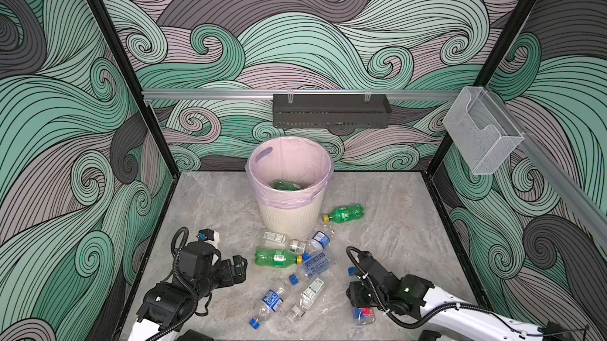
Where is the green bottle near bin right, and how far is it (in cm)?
(354, 212), 103.3 cm
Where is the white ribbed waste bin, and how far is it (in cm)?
(298, 221), 91.5 cm
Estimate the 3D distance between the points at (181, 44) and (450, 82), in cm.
91.9
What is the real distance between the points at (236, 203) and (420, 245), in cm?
73.5
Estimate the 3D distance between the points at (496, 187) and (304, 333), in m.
0.777
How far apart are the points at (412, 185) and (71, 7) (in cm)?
128.9
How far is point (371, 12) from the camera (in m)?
0.790
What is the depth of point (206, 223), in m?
1.066
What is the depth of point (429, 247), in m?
0.988
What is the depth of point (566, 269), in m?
0.666
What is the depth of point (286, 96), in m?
0.951
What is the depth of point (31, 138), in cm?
58.3
